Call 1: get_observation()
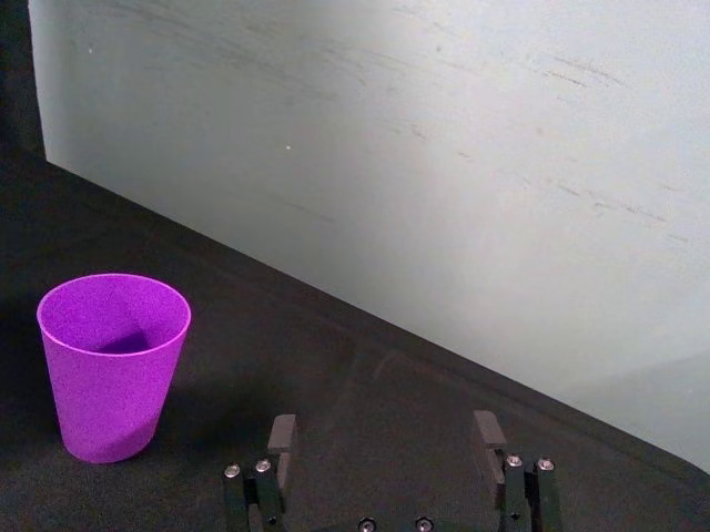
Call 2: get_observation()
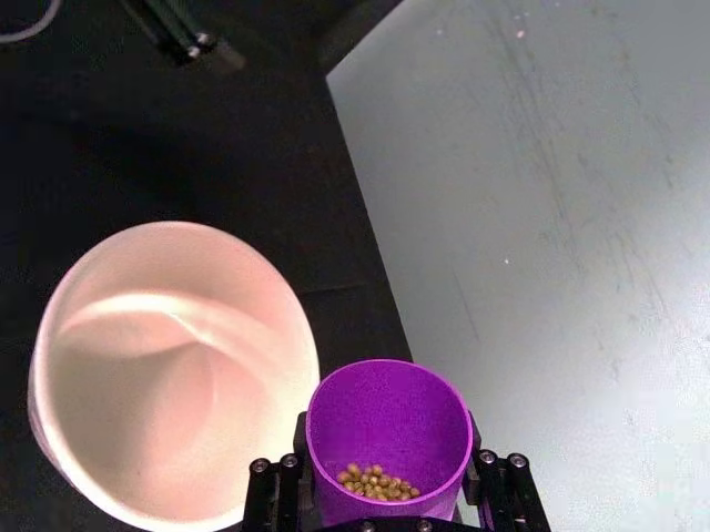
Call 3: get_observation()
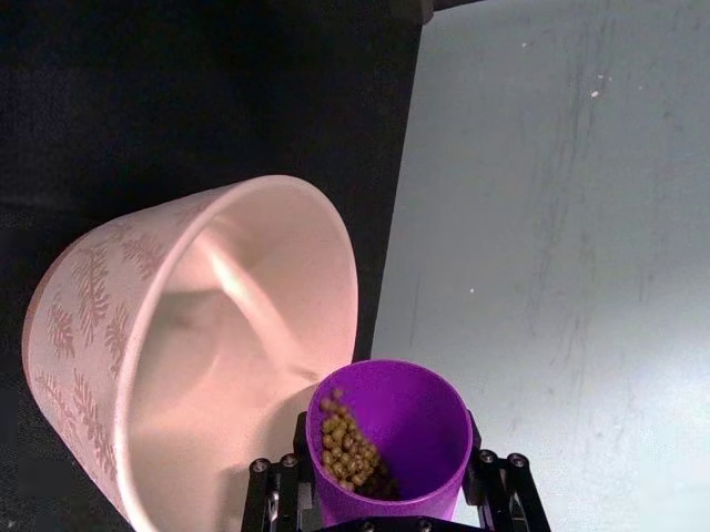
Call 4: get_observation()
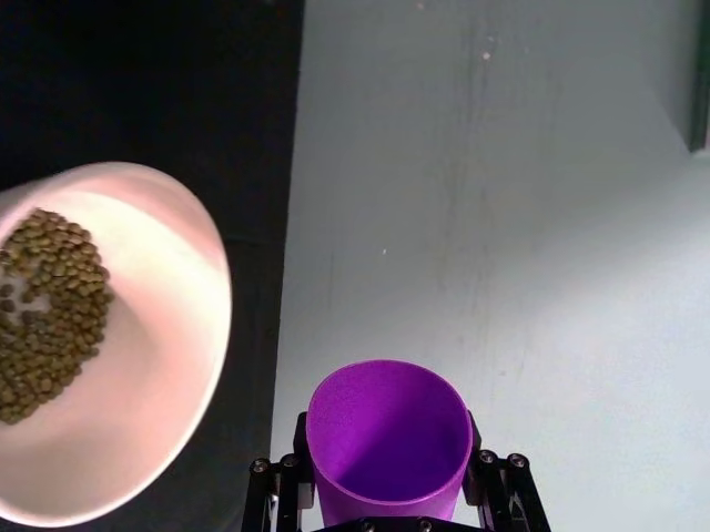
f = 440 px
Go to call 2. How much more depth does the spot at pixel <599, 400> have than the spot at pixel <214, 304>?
Approx. 36.6cm

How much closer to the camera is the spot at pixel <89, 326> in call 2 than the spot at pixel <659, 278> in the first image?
39.6cm

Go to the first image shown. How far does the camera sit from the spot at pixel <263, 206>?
Approx. 76.9cm

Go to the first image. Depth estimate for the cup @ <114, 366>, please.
Approx. 17.7cm

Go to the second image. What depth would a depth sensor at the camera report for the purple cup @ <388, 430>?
Approx. 16.8cm

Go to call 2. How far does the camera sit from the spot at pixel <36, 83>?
Approx. 26.0cm

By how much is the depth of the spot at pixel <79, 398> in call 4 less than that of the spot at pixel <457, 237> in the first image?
47.0cm

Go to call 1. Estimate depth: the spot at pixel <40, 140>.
Approx. 77.3cm

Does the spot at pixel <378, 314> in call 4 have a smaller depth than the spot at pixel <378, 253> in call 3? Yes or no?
No

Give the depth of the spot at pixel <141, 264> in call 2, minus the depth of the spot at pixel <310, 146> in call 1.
-49.1cm

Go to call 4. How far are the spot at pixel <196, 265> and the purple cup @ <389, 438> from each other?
Approx. 12.4cm

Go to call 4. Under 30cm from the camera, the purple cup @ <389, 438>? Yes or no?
Yes

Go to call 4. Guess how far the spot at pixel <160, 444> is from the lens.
Approx. 20.0cm

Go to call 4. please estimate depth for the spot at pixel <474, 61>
Approx. 69.6cm

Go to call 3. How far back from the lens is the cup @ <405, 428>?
Approx. 16.7cm

